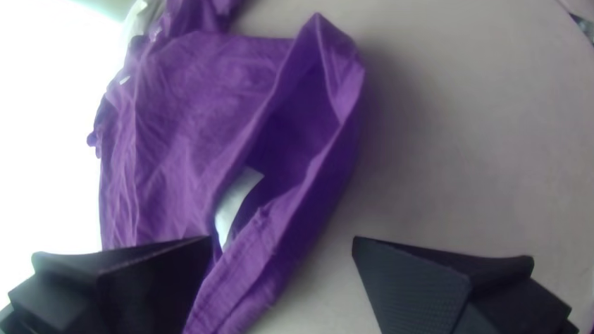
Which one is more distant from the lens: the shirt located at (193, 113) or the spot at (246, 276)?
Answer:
The shirt located at (193, 113).
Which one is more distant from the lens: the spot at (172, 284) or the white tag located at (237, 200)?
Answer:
The white tag located at (237, 200).
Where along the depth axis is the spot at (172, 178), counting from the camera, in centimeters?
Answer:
20.6 centimeters.
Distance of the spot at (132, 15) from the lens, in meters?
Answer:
0.439 meters.
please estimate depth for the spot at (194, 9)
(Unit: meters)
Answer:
0.242 meters.
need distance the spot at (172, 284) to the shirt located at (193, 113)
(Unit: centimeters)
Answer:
17.0 centimeters.
